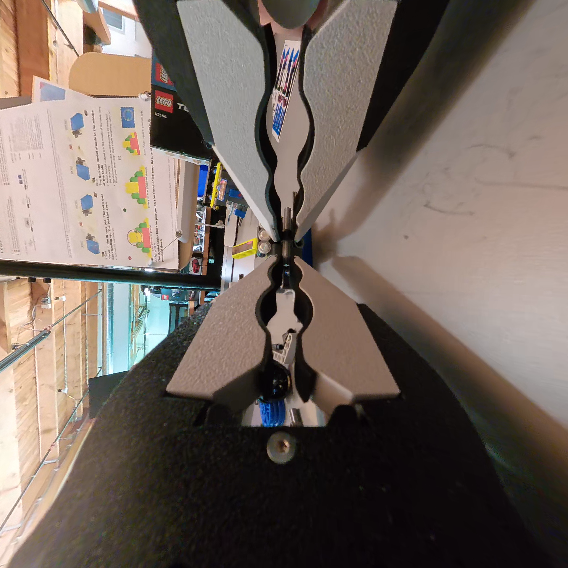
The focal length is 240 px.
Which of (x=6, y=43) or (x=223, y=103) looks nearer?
(x=223, y=103)

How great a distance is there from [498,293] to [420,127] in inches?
2.92

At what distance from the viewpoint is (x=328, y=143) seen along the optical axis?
9.6 cm

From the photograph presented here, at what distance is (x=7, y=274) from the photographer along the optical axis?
0.672m

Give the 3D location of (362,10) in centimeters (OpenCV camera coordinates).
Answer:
(2.2, -7.8, 6.8)

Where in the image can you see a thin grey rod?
[287,227]

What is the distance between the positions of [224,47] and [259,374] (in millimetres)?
103

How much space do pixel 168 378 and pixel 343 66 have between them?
111 mm

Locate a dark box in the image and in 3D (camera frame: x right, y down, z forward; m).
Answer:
[172, 123], at (-0.143, -0.206, 0.305)

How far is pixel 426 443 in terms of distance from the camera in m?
0.054

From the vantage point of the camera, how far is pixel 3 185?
475mm

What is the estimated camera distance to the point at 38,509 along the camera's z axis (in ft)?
13.809

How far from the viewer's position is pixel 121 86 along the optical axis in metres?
0.394

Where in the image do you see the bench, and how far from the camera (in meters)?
[461,215], 0.083 meters

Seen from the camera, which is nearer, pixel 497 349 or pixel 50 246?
pixel 497 349

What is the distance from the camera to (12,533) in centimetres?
382.6

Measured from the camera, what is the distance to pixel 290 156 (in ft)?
0.778

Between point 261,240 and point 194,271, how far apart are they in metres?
1.625

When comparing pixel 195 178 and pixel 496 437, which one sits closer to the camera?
pixel 496 437

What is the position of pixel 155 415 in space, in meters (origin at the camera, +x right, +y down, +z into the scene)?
(-0.032, 0.033, 0.059)
